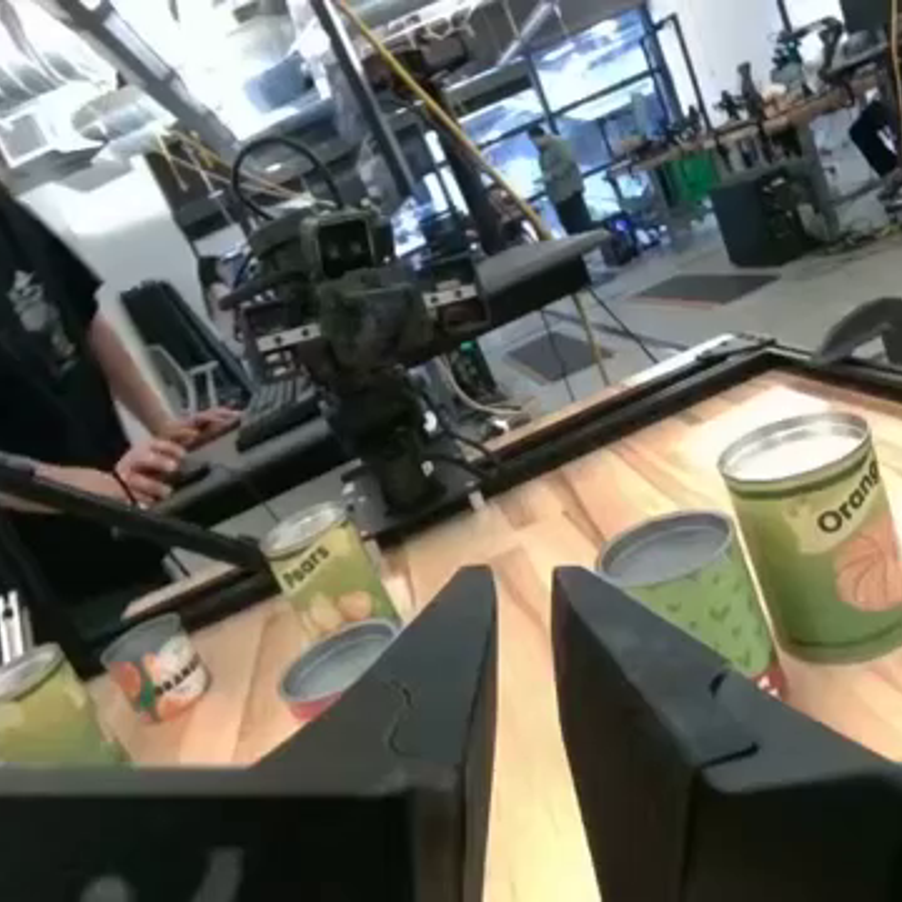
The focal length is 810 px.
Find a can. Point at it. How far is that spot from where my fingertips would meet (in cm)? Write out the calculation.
Where the fingertips would meet: at (536, 596), depth ≈ 10.9 cm
Can: at (798, 467), depth ≈ 35.2 cm
Forward = object depth − fingertip depth = 35.2 − 10.9 = 24.3 cm
Right of the fingertips ≈ 13.8 cm
Down from the fingertips ≈ -1.5 cm
Total distance = √(forward² + right² + down²) = √(24.3² + 13.8² + (-1.5)²) = 28.0 cm
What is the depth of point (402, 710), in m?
0.07
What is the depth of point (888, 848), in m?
0.04
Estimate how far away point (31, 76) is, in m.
4.59
